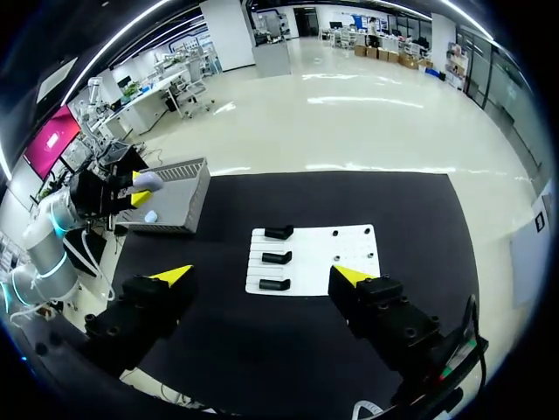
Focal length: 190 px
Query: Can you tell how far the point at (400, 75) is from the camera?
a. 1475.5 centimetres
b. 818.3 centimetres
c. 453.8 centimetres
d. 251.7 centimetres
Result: d.
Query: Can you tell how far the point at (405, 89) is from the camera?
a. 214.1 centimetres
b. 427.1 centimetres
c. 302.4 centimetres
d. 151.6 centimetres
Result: a.
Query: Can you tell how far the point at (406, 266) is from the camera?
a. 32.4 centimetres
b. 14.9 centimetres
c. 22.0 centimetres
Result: a.
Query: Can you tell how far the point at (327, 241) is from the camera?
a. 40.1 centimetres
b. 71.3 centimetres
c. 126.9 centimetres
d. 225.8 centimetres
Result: a.
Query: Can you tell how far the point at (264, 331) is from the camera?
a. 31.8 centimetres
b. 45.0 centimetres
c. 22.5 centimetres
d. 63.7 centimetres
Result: a.
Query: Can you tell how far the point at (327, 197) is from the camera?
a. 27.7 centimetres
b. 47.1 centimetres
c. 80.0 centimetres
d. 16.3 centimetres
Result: b.
